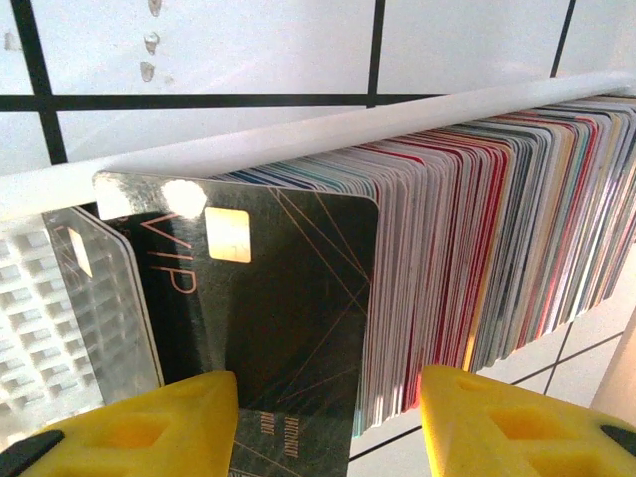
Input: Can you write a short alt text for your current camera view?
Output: Yellow gripper fingers in front of a long, tightly packed row of plastic cards, with a black VIP card facing the camera.
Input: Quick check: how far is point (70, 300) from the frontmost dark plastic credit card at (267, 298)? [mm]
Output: 69
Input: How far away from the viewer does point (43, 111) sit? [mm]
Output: 100
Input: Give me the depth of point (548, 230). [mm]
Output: 127
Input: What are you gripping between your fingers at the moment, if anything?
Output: I don't appear to be gripping anything; my fingers are apart, in front of the cards.
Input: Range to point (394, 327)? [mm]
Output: 108
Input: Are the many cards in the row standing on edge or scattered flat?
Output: Standing on edge
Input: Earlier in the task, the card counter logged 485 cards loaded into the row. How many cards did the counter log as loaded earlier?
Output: 485 cards
